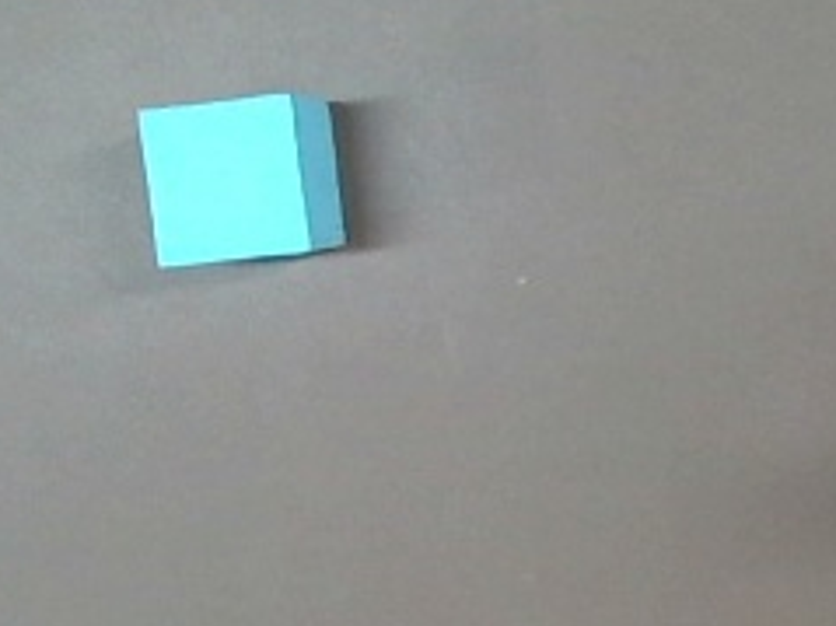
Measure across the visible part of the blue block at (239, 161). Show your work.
Actual span ≈ 5.8 cm
Opposite edges: (232, 99), (251, 255)
Apparent span = sqrt((251 - 232)^2 + (255 - 99)^2) = 157 px
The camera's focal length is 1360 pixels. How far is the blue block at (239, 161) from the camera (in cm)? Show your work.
Distance from the camera = focal length * actual span / apparent span = 1360 * 5.8 / 157 = 50.2 cm
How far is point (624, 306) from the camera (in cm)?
56.4
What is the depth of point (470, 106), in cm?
55.4
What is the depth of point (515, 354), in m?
0.570
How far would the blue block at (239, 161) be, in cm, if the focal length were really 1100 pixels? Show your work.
Distance from the camera = focal length * actual span / apparent span = 1100 * 5.8 / 157 = 40.6 cm
